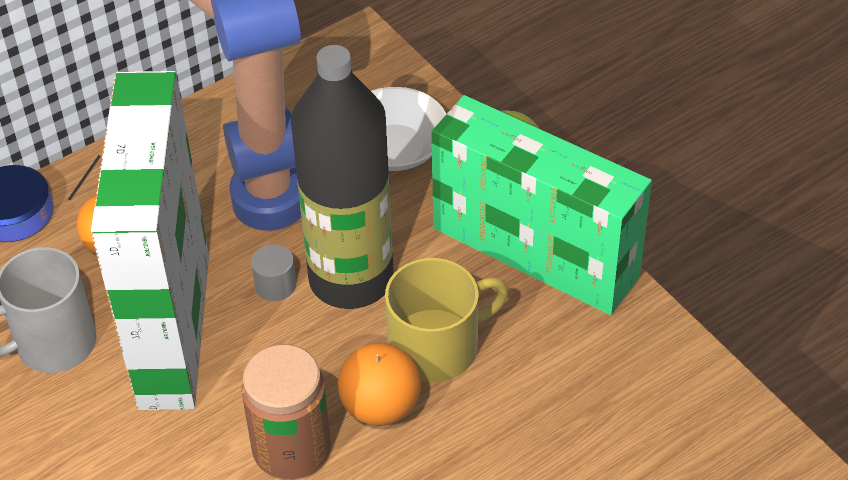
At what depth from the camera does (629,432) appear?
161.3cm

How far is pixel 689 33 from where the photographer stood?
3.194 m

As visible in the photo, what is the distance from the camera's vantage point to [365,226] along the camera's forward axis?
1.623 metres

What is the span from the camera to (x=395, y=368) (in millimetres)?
1579

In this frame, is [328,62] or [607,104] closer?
[328,62]

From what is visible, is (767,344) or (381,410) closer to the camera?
(381,410)

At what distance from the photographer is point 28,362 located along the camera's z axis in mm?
1667

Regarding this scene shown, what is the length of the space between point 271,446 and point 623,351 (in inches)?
14.59

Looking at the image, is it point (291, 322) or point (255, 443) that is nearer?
point (255, 443)

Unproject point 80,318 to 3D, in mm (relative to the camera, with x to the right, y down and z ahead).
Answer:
(-333, 76, 1639)

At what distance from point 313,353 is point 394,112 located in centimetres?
32.9

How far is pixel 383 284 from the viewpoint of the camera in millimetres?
1710

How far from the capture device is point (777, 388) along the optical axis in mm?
2670

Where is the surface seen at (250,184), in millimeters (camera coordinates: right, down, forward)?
(-180, -58, 1757)

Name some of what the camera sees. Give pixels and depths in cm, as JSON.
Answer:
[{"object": "cylinder", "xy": [273, 272], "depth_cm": 169.5}, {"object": "mug", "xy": [436, 306], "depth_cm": 170.2}]

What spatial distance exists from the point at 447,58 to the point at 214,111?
131.0 cm

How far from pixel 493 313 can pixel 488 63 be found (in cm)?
152.8

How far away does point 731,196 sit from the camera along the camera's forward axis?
9.612ft
